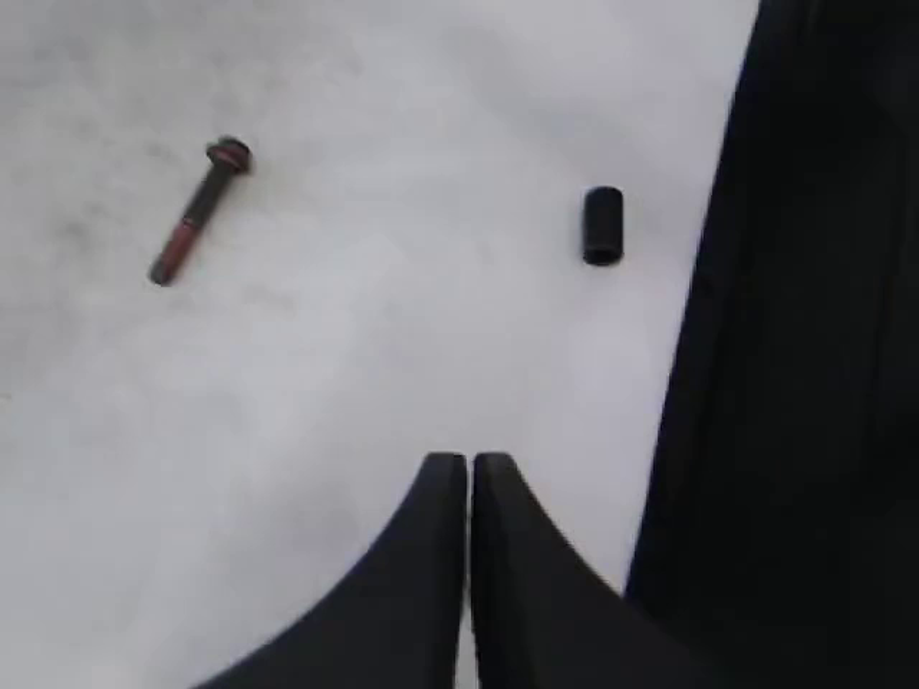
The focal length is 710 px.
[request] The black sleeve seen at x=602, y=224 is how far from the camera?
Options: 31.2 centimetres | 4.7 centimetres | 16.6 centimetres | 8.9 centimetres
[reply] 31.2 centimetres
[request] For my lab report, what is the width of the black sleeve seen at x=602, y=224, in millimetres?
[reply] 18 millimetres
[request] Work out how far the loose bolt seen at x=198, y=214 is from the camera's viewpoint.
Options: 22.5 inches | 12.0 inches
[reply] 12.0 inches
